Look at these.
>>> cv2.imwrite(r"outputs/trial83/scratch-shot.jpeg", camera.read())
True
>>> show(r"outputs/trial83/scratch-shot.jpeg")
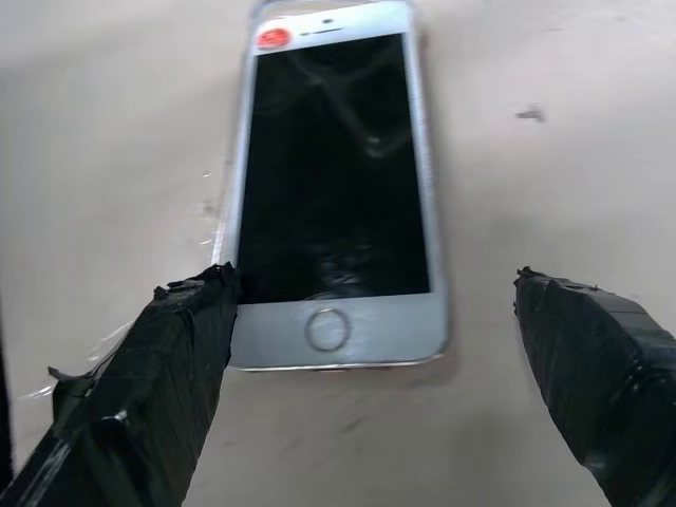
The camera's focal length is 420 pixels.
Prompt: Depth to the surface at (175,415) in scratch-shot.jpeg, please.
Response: 6.5 cm

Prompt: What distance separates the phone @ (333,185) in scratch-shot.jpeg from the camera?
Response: 12.1 cm

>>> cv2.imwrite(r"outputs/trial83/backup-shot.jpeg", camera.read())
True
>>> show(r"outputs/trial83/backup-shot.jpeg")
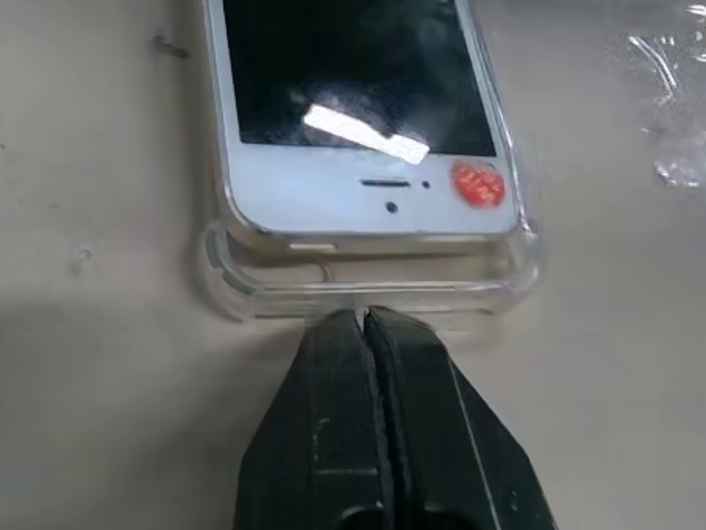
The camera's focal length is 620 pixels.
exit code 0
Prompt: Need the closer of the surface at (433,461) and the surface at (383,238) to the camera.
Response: the surface at (433,461)

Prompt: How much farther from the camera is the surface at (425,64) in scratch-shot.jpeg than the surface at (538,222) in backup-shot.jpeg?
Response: 2.3 cm

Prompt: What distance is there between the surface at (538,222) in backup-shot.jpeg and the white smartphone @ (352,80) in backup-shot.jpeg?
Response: 4.4 cm

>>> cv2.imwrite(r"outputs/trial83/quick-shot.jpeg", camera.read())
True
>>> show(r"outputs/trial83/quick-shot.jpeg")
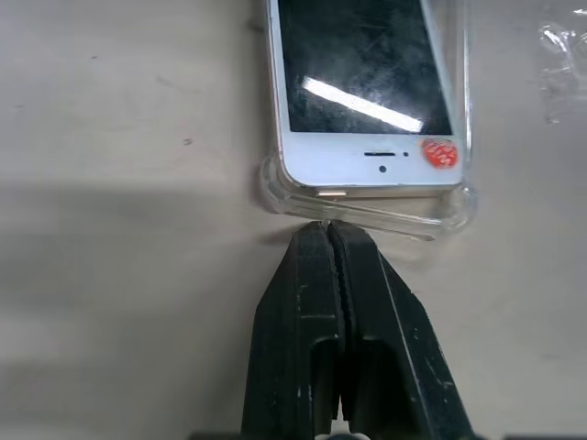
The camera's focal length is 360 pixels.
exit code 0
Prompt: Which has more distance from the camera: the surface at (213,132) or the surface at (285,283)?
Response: the surface at (213,132)

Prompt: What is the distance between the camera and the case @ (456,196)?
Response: 10.9 cm

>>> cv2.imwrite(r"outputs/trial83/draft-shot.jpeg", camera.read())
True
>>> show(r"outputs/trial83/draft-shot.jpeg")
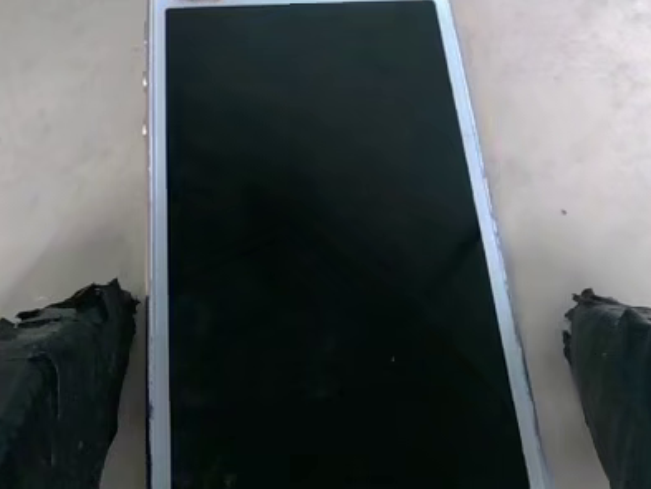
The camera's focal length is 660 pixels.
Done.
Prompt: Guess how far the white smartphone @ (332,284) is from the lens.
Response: 9.9 cm

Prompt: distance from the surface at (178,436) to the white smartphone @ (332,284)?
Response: 3.2 cm

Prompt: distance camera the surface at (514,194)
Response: 11.7 cm

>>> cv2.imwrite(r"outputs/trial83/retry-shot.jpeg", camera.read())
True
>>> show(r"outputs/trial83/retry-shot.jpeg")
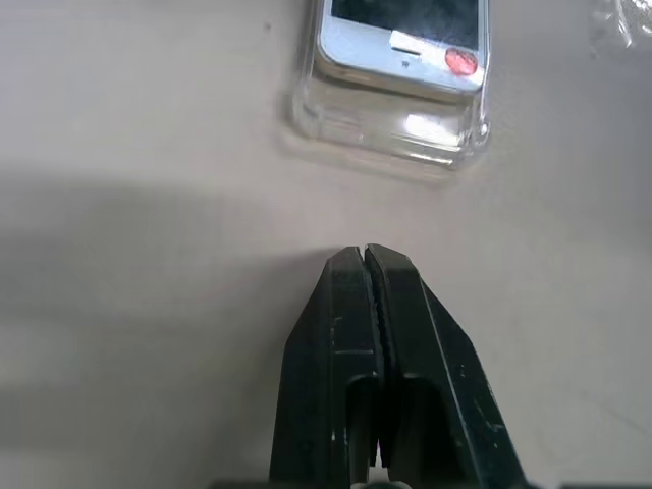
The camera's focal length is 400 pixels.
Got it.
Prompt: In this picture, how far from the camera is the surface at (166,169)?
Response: 10.7 cm

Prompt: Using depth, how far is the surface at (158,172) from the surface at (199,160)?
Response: 1.1 cm

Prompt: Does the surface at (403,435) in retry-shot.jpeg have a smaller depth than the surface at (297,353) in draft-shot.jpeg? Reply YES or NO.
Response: YES

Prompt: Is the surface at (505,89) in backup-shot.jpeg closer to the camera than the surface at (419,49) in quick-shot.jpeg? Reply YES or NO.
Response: NO

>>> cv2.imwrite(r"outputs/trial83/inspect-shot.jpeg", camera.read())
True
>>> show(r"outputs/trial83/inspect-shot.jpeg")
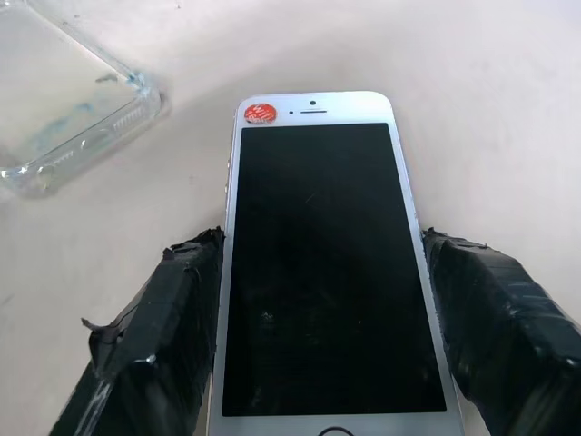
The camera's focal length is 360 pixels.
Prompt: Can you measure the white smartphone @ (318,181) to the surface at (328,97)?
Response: 3.7 cm

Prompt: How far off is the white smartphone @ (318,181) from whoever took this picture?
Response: 11.1 cm

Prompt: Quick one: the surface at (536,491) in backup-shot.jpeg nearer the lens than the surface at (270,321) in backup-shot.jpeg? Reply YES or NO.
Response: YES

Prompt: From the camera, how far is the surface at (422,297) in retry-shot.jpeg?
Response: 7.1 cm

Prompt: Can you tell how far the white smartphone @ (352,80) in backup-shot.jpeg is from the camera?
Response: 11.3 cm

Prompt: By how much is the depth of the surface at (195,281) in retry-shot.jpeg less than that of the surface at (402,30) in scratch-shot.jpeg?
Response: 3.8 cm

